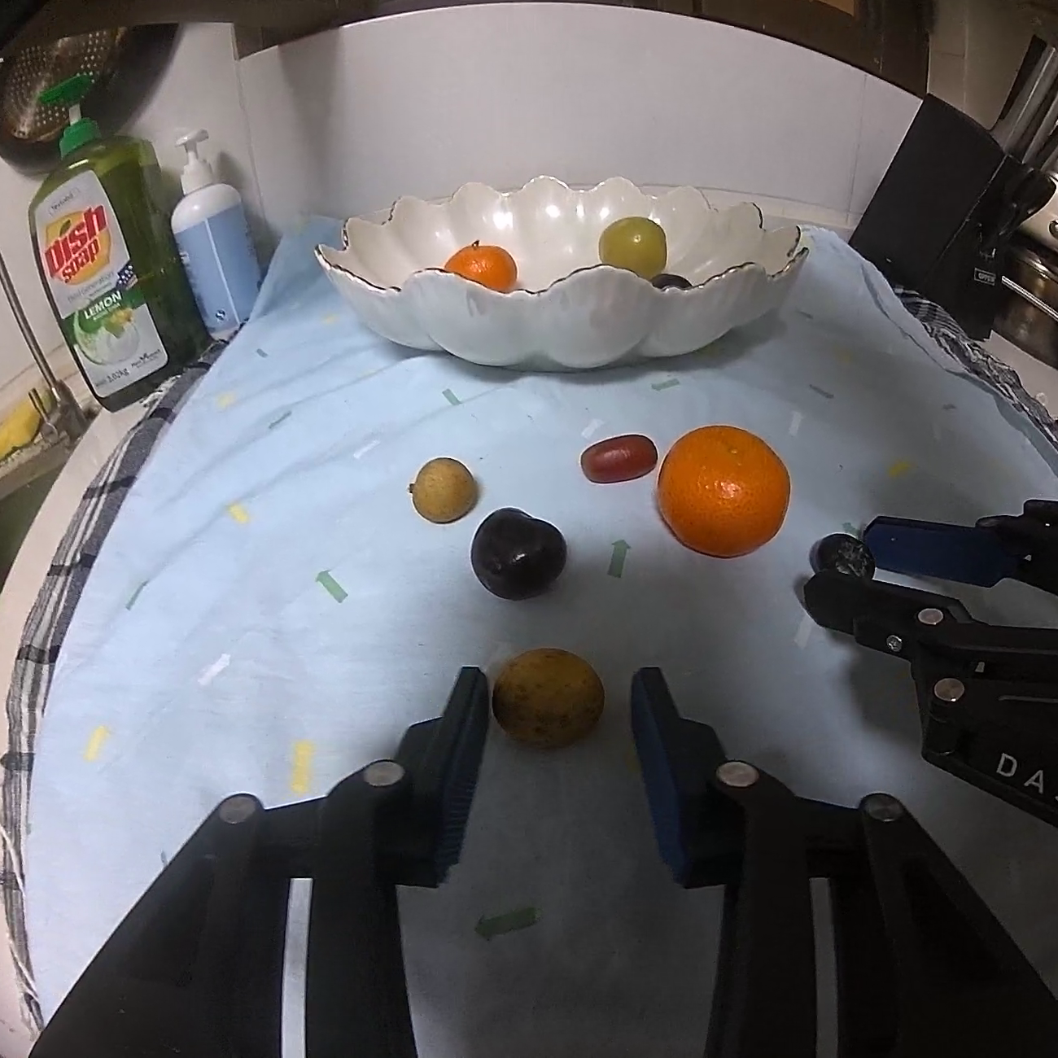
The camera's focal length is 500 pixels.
**If the dark purple plum's image x-coordinate (increasing rightward) were mistakenly reported using the bright orange mandarin at (724,491)'s, would the value be too small or too large?**
Too large.

**To widen the gap between the bright orange mandarin at (724,491) and the dark purple plum, which way in the picture should the bright orange mandarin at (724,491) be slid, right or left?**
Right.

